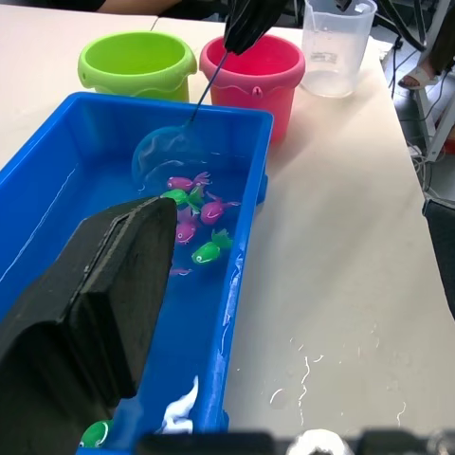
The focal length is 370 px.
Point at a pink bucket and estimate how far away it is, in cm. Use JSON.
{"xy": [260, 78], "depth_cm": 36.9}
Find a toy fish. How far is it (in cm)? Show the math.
Pixel: (209, 251)
Opposite edges: (194, 262), (227, 234)
Size in the image = sqrt((227 - 194)**2 + (262 - 234)**2) = 43 px
Physical size ~ 3.5 cm
Distance from the camera = focal length * physical size / size in the image = 370 * 3.5 / 43 = 30.1 cm
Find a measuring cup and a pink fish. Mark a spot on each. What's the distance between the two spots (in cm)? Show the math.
Measuring cup: pixel (334, 42), depth ~ 48.9 cm
Pink fish: pixel (184, 184), depth ~ 35.7 cm
Gap across the image ~ 26.1 cm
Depth gap = 48.9 - 35.7 = 13.2 cm
Straight-line distance = sqrt(gap across the image**2 + depth gap**2) = sqrt(26.1**2 + 13.2**2) = 29.2 cm
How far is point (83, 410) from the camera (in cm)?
6.3
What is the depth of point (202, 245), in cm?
30.5
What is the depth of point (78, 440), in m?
0.063
